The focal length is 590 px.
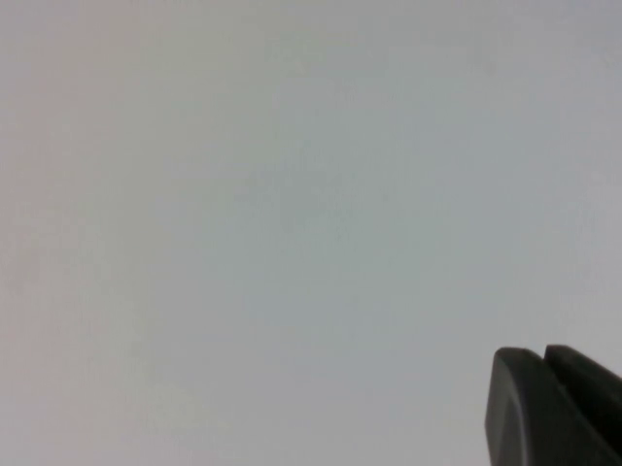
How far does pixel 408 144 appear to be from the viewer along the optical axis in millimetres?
562

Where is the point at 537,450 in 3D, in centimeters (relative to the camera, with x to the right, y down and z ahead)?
(3.0, 2.7, 7.7)

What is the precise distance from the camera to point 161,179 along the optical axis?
1.854 ft

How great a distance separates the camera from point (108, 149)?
56.8 centimetres

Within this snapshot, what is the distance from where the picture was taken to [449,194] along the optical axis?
1.831 ft

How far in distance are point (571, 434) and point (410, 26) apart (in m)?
0.544

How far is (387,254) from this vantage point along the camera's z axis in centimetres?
55.6

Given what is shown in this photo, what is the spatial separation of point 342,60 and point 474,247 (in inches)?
8.61

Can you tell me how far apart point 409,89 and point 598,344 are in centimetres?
29.6

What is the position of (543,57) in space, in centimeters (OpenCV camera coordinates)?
(22.5, -17.5, 56.3)

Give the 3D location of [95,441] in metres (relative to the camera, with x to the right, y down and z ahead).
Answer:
(-0.197, 0.187, 0.551)

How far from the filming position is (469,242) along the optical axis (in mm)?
555

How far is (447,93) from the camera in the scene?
56.4cm

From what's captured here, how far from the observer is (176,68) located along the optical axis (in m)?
0.570

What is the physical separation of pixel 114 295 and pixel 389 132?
305 mm

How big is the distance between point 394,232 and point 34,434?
1.267 feet

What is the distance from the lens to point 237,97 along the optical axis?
0.568 metres

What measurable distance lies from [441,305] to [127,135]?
0.341m
